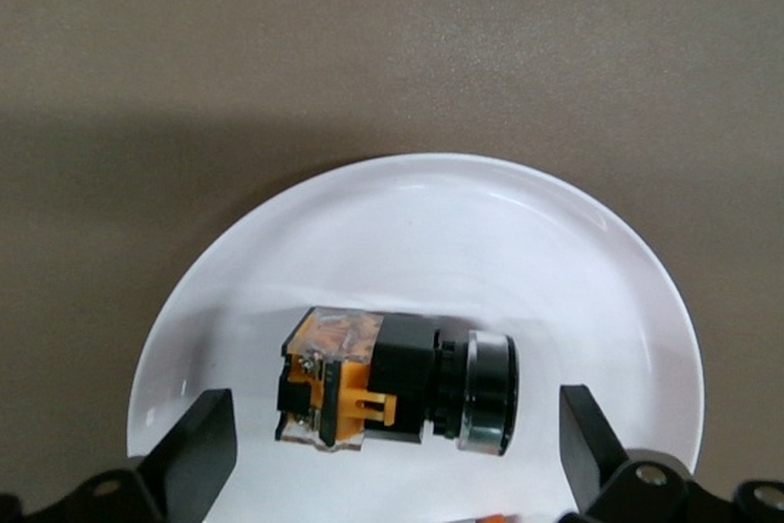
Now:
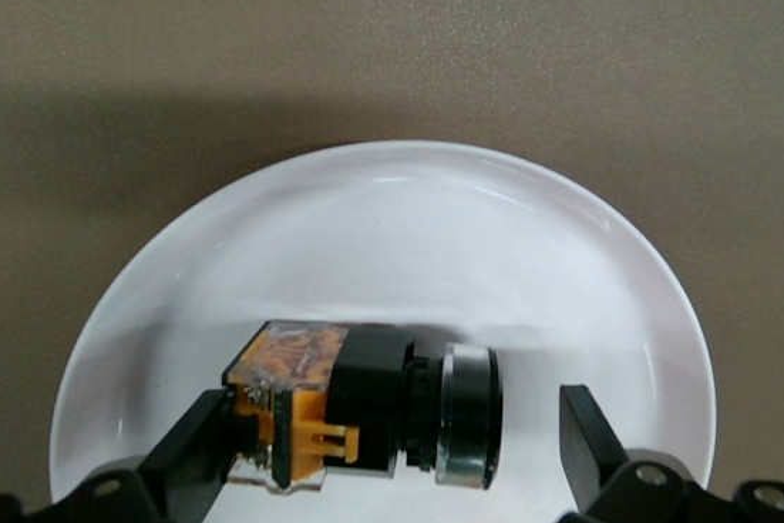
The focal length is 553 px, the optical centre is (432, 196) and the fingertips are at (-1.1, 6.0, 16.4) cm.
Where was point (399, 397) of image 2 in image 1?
[430, 373]
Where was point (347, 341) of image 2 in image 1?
[384, 325]
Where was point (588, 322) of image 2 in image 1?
[592, 316]
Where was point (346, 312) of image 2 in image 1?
[381, 302]
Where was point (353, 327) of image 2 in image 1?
[387, 315]
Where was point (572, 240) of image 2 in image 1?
[579, 243]
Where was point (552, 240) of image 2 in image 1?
[562, 243]
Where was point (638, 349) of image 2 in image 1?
[636, 341]
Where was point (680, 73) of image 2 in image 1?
[673, 98]
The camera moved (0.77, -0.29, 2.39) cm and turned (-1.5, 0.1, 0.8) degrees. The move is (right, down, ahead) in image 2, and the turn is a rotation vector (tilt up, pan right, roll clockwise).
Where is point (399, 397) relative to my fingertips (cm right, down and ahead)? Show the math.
Same point in image 1: (430, 373)
Lens distortion: small
With the camera's turn undone = (430, 373) rotated by (1.5, -0.1, -0.8) degrees = (431, 357)
Parallax in y = 357 - 397 = -40 px
Pixels from centre = 357 - 196 = 161 px
Depth = (focal length · move down - pixels from centre · move ahead) / parallax = (553 · (-0.29) - 161 · 2.39) / (-40) = (-160.37 - 384.79) / (-40) = -545.16 / (-40) = 13.6 cm
Right of the camera = (x - centre x) · depth / focal length = (399 - 432) · 13.6 / 553 = -0.8 cm
Down from the camera = (y - centre y) · depth / focal length = (397 - 196) · 13.6 / 553 = 4.9 cm
From the fingertips = (right, down, depth) - fingertips = (-0.8, 4.9, 13.6) - (-1.1, 6.0, 16.4) = (0.3, -1.1, -2.8) cm
If I closed now, would that point be between the fingertips? maybe
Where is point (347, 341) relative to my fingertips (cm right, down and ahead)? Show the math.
Same point in image 1: (384, 325)
Lens distortion: small
With the camera's turn undone = (384, 325) rotated by (1.5, -0.1, -0.8) degrees = (385, 311)
Parallax in x = 385 - 347 = 38 px
Pixels from centre = 385 - 432 = -47 px
Depth = (focal length · move right - pixels from centre · move ahead) / parallax = (553 · 0.77 - (-47) · 2.39) / 38 = (425.81 - (-112.33)) / 38 = 538.14 / 38 = 14.2 cm
Right of the camera = (x - centre x) · depth / focal length = (347 - 432) · 14.2 / 553 = -2.2 cm
Down from the camera = (y - centre y) · depth / focal length = (341 - 196) · 14.2 / 553 = 3.7 cm
From the fingertips = (right, down, depth) - fingertips = (-2.2, 3.7, 14.2) - (-1.1, 6.0, 16.4) = (-1.1, -2.3, -2.2) cm
If I closed now, would that point be between the fingertips? no
